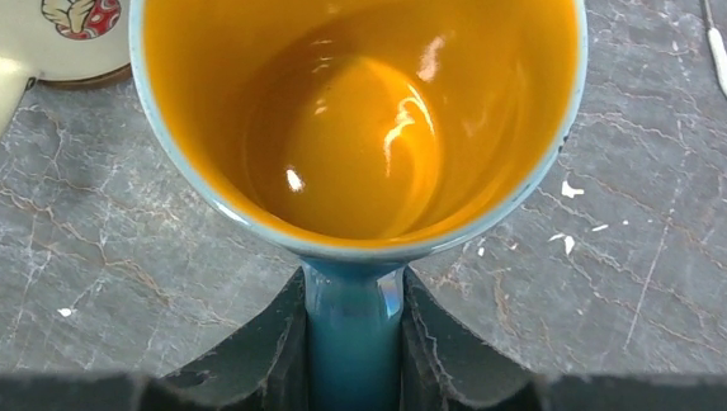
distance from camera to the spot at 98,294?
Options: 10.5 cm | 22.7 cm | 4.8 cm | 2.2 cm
22.7 cm
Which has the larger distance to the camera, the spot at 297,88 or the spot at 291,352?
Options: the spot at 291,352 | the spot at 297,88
the spot at 297,88
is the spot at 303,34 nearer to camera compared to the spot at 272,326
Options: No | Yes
No
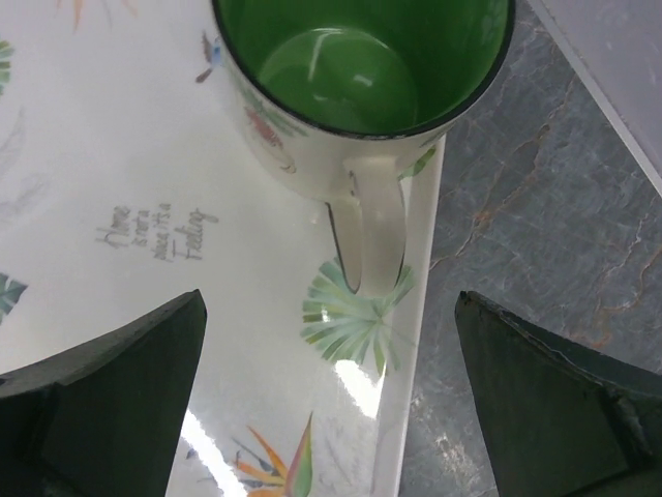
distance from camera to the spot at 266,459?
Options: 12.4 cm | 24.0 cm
24.0 cm
